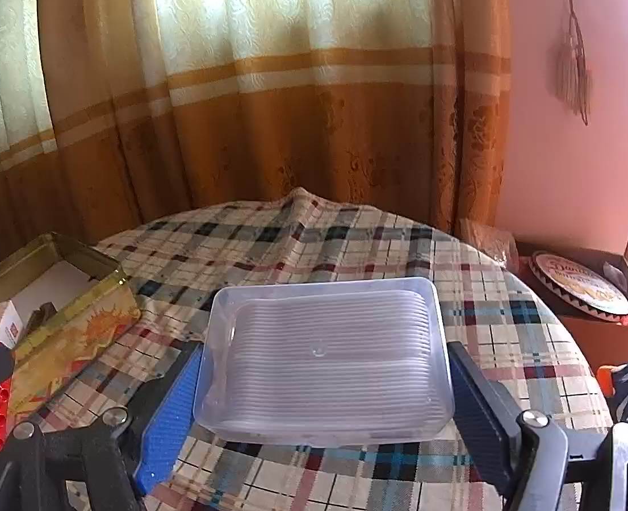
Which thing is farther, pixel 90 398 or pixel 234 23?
pixel 234 23

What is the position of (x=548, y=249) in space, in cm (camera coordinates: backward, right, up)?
(-68.4, 54.8, 1.3)

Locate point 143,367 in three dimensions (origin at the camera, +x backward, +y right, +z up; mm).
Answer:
(-224, -124, -81)

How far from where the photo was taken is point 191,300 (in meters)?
0.288

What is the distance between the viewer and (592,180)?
1.968 feet

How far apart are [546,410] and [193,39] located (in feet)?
2.430

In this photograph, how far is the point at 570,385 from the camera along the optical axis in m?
0.150

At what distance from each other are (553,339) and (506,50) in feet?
1.621

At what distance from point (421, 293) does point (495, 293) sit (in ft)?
0.516

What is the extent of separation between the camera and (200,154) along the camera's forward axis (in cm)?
65.9

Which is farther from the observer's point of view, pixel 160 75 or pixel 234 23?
pixel 160 75

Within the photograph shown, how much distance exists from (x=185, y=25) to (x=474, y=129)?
56.0 cm

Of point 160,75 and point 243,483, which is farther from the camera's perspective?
point 160,75

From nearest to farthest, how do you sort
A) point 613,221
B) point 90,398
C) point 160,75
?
point 90,398
point 160,75
point 613,221

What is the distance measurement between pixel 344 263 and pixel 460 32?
16.97 inches

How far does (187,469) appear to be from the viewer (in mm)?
155

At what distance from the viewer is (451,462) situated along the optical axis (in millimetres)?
137

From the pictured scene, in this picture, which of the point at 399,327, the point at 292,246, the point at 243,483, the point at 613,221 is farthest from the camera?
the point at 613,221

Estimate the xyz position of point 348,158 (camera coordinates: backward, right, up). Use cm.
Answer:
(-60.8, 6.1, 17.3)

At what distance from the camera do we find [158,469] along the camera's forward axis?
6.7 cm

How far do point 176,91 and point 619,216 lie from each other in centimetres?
106.2

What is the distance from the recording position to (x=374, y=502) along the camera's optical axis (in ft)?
0.425

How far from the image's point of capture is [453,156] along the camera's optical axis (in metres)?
0.530
